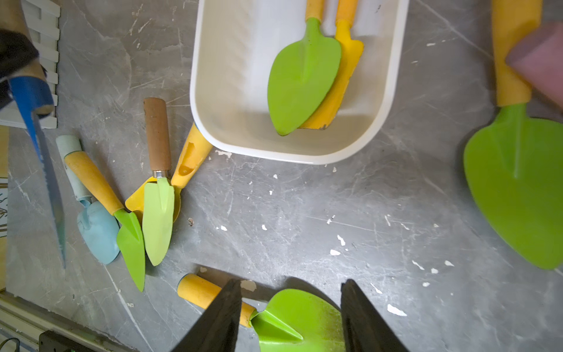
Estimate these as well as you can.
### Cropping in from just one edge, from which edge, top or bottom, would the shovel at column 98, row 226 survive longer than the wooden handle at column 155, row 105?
Top

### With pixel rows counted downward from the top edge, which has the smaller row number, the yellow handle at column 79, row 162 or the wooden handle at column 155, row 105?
The wooden handle

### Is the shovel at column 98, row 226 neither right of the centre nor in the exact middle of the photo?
Yes

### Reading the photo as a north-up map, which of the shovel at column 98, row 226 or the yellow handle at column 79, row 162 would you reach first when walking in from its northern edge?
The yellow handle

